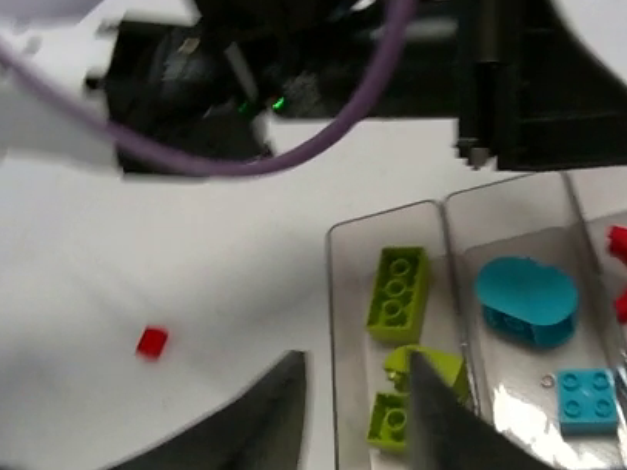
After the wrist spins the camera half a turn around its viewing axis, where would the cyan plastic brick @ x=586, y=392 be relative to the yellow-green plastic lego @ x=398, y=307: left or right?
A: right
B: left
Answer: B
Looking through the camera, which side of the yellow-green plastic lego @ x=398, y=307 does the cyan plastic brick @ x=586, y=392 sit on, left or right?
A: left
B: right
Answer: B
With pixel rows counted downward from the top edge, which has the larger row number, the cyan plastic brick @ x=586, y=392 or the yellow-green plastic lego @ x=398, y=307?
A: the yellow-green plastic lego
B: the cyan plastic brick
Answer: B
In top-left-origin pixel coordinates, would checking whether the y of the yellow-green plastic lego @ x=398, y=307 exceeds the y of the cyan plastic brick @ x=586, y=392 return true?
A: no
B: yes
Answer: A
